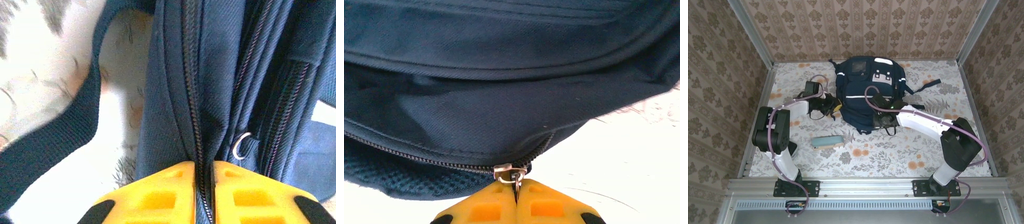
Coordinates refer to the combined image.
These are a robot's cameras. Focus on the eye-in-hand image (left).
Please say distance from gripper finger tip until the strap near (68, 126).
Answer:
0.063 m
